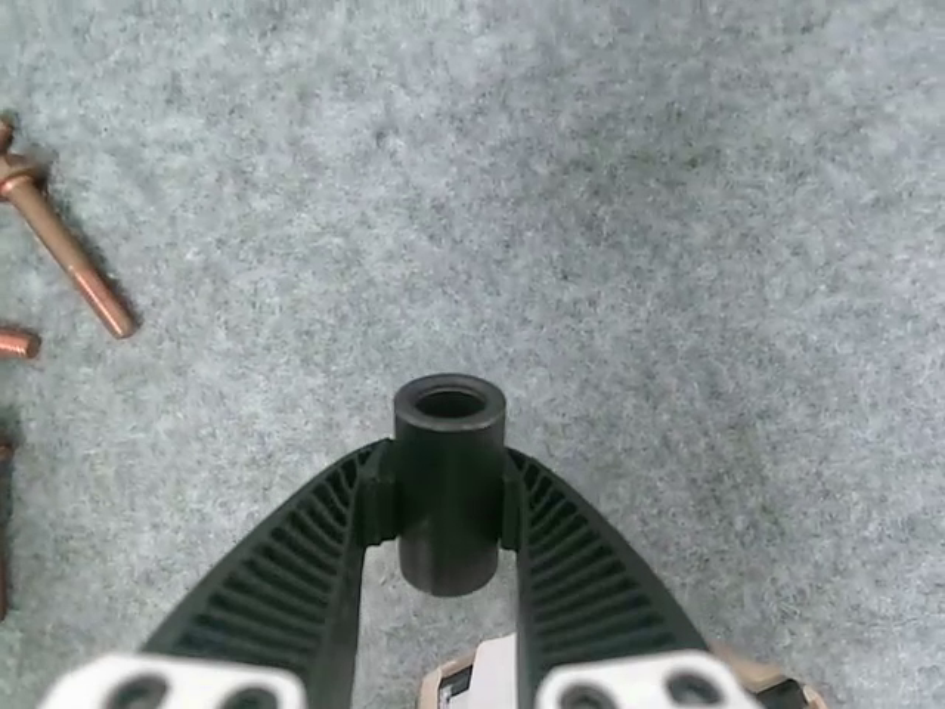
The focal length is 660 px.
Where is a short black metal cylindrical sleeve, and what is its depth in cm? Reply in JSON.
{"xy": [448, 451], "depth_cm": 11.6}
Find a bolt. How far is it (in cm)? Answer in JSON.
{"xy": [53, 235], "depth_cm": 24.0}
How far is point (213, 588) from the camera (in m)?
0.087
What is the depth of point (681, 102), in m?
0.226
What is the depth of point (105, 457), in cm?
25.2
